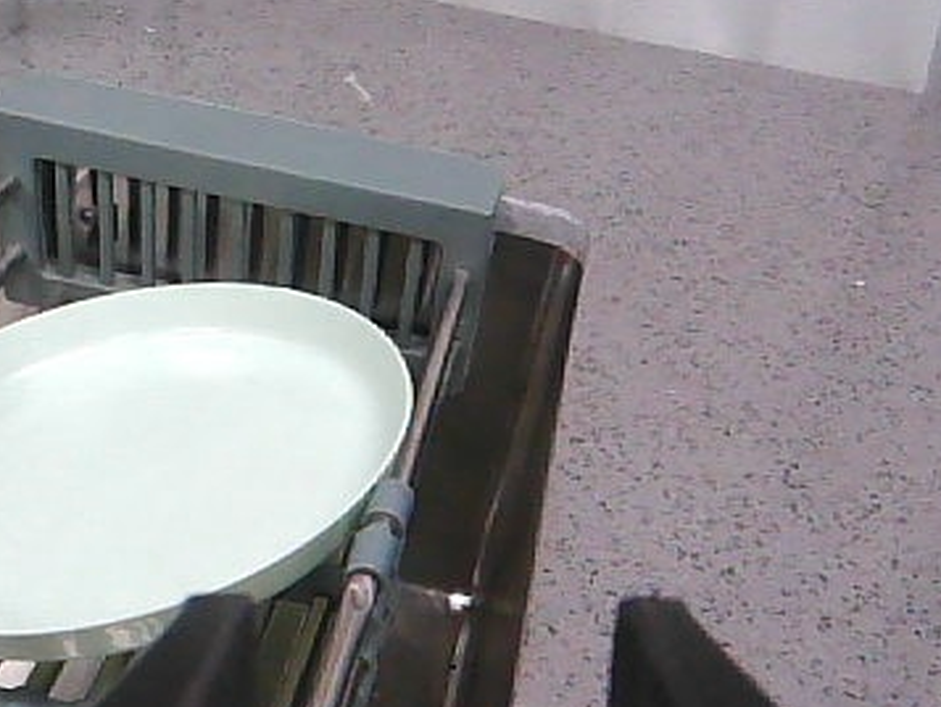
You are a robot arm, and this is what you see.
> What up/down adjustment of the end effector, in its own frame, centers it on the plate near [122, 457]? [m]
0.113 m down
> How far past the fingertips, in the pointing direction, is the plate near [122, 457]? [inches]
11.4 in
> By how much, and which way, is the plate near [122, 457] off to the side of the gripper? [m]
0.101 m to the left
